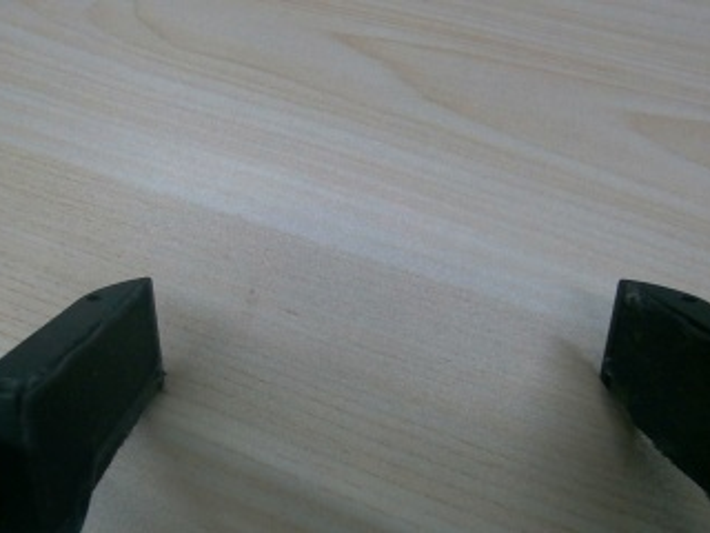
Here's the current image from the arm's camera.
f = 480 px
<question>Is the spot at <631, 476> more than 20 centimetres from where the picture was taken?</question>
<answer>No</answer>
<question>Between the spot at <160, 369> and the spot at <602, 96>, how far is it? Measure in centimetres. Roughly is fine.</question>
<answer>They're about 14 centimetres apart.</answer>
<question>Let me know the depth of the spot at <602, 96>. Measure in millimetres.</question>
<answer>That's 138 millimetres.</answer>
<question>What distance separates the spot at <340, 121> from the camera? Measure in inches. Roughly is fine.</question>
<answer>Roughly 5 inches.</answer>
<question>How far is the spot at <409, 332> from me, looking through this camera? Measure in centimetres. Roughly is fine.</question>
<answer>That's 10 centimetres.</answer>
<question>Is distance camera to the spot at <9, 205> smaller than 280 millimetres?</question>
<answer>Yes</answer>
